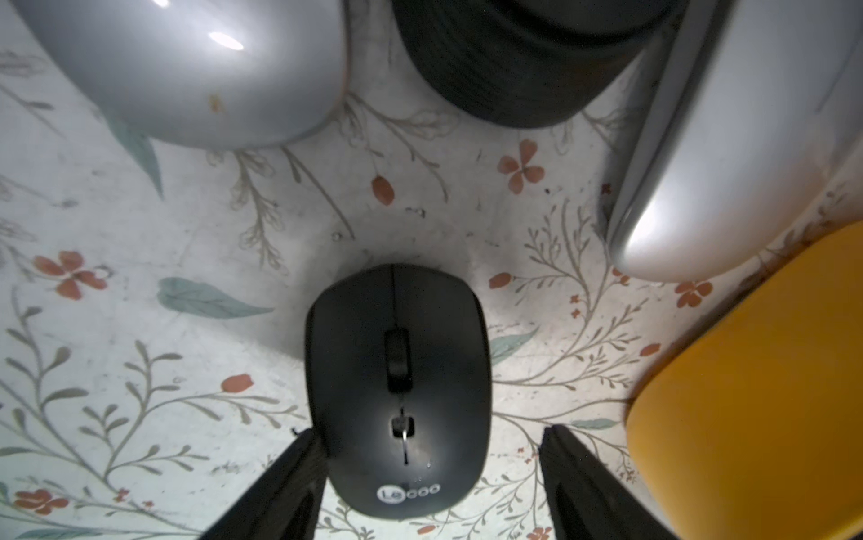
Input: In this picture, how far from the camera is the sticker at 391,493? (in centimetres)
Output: About 8.8 centimetres
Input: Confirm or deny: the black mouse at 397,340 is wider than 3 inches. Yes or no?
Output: No
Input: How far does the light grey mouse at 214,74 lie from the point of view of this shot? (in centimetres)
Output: About 5.7 centimetres
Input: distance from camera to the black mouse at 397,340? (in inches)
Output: About 3.2 inches
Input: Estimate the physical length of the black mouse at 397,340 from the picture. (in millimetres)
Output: About 73 millimetres
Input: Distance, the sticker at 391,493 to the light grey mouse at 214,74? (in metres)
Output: About 0.104 metres
